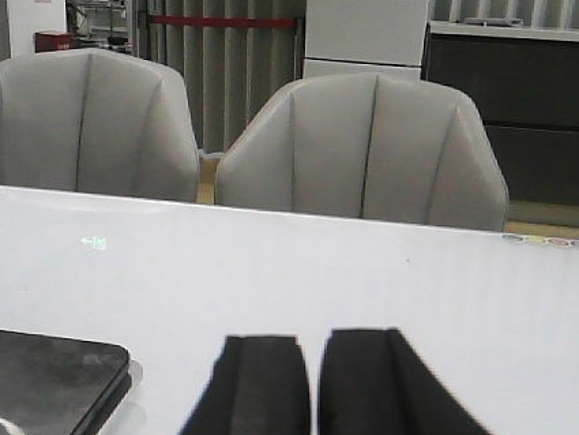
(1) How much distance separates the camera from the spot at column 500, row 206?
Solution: 101.4 centimeters
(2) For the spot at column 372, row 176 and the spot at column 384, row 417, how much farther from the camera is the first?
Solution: 107.0 centimeters
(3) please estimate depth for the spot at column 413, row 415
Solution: 10.0 centimeters
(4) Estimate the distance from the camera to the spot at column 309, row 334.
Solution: 58.8 centimeters
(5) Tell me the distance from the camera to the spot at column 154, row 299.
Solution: 64.1 centimeters
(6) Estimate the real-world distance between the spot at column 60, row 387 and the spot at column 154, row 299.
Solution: 21.8 centimeters
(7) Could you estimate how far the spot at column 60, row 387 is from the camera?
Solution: 42.6 centimeters
